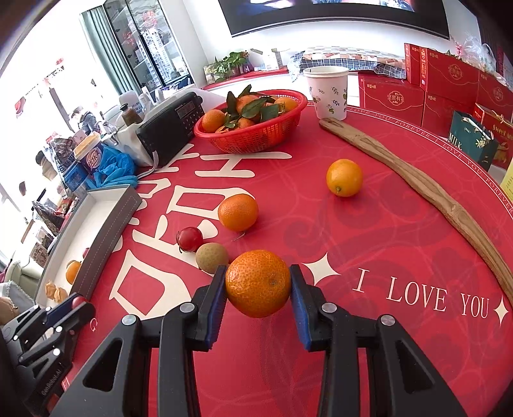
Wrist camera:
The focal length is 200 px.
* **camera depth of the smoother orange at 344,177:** 153 millimeters
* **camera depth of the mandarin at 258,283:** 93 millimeters
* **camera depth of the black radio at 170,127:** 305 millimeters
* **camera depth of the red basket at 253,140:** 223 millimeters
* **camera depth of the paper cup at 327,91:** 228 millimeters
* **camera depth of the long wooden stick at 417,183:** 148 millimeters
